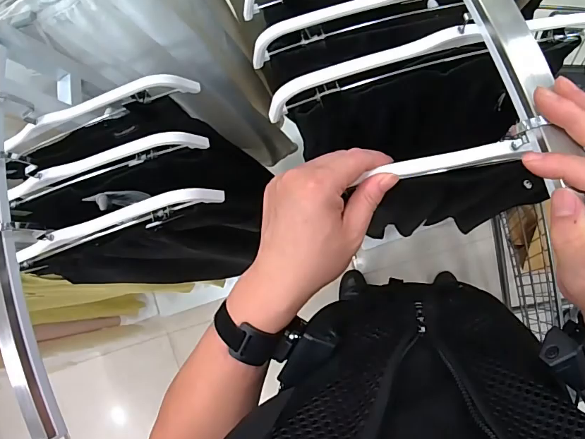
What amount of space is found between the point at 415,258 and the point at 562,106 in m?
1.278

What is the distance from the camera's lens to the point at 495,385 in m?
0.262

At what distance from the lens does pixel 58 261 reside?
1.704ft

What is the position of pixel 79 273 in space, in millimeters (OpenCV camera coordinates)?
(-313, 65, 575)

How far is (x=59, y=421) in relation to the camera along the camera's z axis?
313mm

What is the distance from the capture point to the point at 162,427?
0.379 m

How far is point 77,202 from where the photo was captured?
0.540 metres

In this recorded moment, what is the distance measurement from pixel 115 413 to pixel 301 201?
67.63 inches

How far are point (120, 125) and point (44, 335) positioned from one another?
83.0 cm

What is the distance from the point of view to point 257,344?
1.146 feet

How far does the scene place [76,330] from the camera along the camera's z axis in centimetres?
114.6

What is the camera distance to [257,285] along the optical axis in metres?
0.346

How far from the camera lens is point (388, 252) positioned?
1.435m

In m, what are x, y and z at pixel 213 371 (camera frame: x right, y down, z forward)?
(-0.072, 0.129, 0.358)

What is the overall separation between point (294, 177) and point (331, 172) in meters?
0.028

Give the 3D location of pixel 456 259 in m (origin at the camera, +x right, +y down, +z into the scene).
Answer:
(0.563, 0.131, 1.418)
